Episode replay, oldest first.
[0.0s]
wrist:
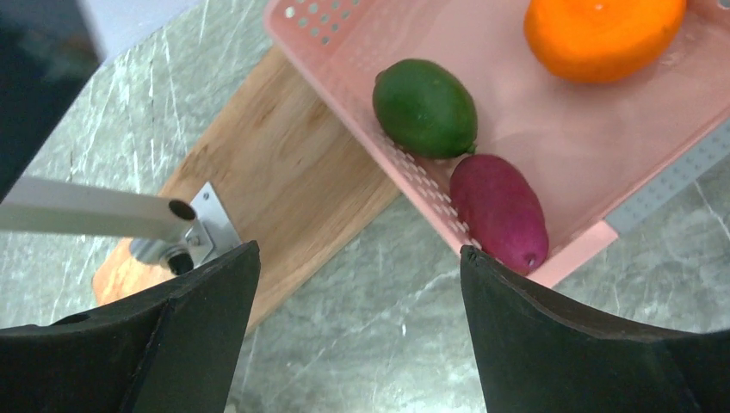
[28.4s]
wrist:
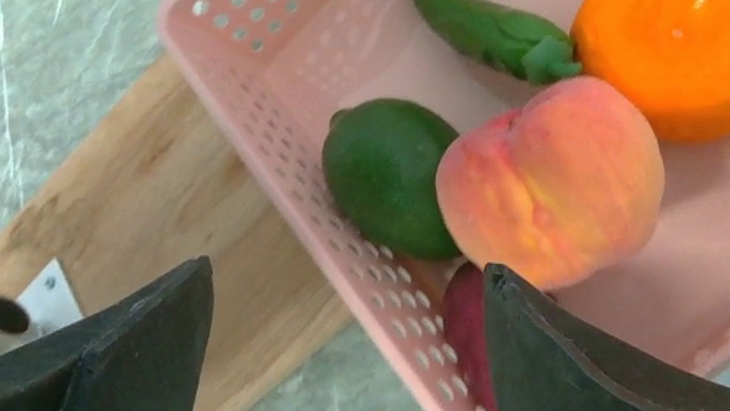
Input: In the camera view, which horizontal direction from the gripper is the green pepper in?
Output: Right.
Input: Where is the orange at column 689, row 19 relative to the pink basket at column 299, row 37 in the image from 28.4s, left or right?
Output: Right.
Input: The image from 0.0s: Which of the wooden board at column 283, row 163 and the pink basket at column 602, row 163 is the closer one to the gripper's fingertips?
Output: The pink basket.
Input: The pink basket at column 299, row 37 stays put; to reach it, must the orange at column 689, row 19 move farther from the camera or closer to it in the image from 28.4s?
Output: Farther.
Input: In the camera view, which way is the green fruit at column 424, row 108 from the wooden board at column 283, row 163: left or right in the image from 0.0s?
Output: Right.
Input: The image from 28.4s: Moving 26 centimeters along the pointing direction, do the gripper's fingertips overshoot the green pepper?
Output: Yes.
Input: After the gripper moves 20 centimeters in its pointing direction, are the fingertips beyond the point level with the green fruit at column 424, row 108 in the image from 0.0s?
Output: Yes.
